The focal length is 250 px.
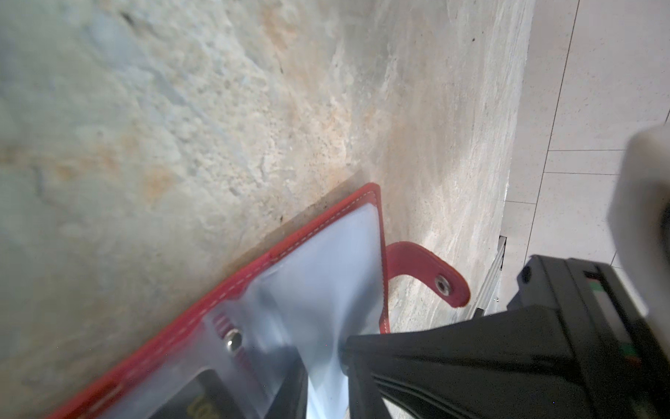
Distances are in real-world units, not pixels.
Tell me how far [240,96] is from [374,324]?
109mm

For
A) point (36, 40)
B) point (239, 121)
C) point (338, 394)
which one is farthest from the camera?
point (338, 394)

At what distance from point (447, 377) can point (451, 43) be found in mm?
176

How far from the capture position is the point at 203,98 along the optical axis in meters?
0.06

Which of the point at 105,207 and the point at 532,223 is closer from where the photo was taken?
the point at 105,207

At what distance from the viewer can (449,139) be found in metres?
0.19

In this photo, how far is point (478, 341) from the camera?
92 millimetres

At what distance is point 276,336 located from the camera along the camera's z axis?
0.261ft

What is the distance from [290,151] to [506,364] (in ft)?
0.33

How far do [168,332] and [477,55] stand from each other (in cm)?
26.0

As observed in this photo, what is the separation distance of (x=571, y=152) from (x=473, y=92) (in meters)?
0.40

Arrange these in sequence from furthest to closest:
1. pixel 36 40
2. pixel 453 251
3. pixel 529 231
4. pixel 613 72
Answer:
pixel 529 231 > pixel 613 72 > pixel 453 251 > pixel 36 40

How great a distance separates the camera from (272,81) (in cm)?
7.0

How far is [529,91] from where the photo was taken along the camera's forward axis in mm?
472

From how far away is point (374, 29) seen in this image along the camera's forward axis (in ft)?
0.34

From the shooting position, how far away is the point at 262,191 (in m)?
0.07

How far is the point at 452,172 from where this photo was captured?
8.22 inches

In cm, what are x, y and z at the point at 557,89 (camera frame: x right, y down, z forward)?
(38.2, -19.2, 44.9)

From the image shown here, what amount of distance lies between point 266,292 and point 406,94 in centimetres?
11.1

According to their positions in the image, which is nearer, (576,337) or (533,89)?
(576,337)

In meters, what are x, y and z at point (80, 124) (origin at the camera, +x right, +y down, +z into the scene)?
(-0.044, -0.014, 0.043)

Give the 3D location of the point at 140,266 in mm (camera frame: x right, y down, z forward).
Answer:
(-42, 11, 51)

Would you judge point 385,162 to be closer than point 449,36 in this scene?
Yes
